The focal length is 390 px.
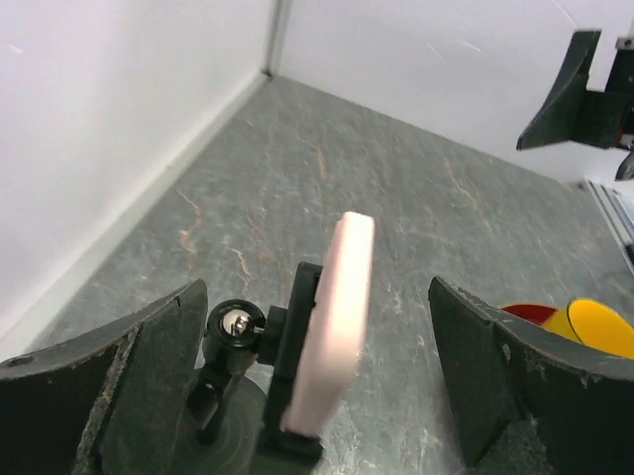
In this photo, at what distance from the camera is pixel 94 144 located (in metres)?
0.357

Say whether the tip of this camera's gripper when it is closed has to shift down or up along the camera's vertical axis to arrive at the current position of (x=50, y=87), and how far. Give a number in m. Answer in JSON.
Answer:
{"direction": "up", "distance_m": 0.131}

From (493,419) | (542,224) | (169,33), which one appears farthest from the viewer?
(542,224)

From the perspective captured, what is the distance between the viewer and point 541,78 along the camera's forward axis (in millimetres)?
734

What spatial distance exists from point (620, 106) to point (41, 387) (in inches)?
17.37

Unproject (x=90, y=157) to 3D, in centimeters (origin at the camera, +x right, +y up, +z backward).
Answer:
(-21.6, 7.6, -35.8)

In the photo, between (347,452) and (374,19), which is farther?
(374,19)

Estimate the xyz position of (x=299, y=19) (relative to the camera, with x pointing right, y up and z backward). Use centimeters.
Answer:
(-4.5, 42.9, -75.3)

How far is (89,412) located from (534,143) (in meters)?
0.399

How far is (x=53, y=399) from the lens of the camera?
64mm

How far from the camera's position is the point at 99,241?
0.398 metres

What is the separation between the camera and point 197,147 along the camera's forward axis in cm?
55.3

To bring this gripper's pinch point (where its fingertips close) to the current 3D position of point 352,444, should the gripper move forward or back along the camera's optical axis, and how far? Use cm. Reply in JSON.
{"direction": "forward", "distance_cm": 17.8}

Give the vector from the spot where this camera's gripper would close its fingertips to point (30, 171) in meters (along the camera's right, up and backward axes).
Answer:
(-0.222, 0.070, -0.144)

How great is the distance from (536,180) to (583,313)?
1.463 feet

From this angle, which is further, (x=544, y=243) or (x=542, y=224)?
(x=542, y=224)

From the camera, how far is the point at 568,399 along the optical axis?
0.066 meters

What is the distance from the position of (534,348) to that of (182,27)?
0.491 m

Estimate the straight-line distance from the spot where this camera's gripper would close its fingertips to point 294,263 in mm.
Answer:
301

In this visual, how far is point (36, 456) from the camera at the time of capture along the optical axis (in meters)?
0.063

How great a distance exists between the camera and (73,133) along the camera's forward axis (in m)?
0.326

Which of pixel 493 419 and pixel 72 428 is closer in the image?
pixel 72 428

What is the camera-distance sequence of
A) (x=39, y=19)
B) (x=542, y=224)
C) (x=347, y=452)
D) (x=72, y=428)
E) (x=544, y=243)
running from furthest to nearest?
(x=542, y=224) → (x=544, y=243) → (x=347, y=452) → (x=39, y=19) → (x=72, y=428)

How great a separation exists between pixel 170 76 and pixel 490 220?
0.512 meters

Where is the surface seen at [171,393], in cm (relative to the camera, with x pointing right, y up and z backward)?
(-4.5, -4.6, -11.4)

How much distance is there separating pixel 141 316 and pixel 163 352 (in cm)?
1.2

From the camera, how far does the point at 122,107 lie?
381 millimetres
